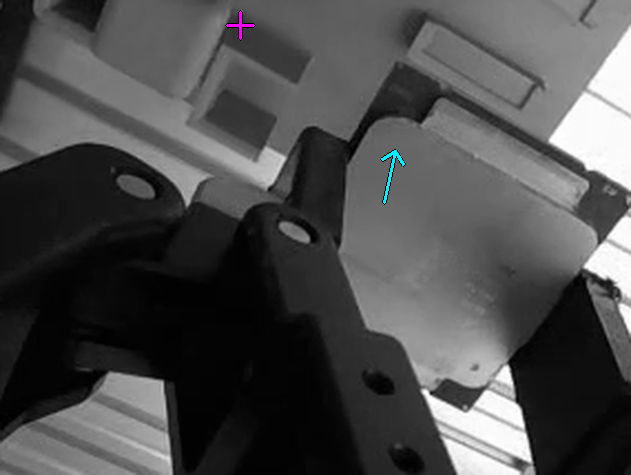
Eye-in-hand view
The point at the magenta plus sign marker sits 376 millimetres from the camera.
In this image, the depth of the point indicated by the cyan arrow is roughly 136 millimetres.
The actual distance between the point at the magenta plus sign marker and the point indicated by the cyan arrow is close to 255 millimetres.
